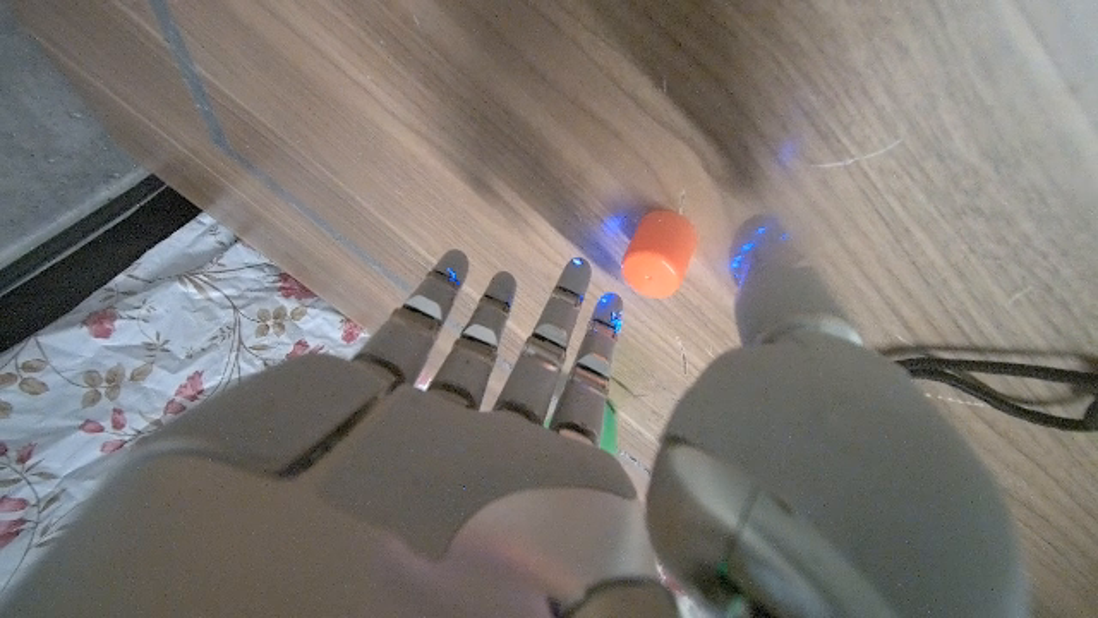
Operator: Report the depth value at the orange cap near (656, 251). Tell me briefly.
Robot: About 15.1 centimetres from the camera.
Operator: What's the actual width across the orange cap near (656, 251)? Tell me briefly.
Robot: About 2.5 centimetres across.
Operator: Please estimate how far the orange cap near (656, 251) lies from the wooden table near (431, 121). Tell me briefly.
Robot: Around 12.7 centimetres, point to point.
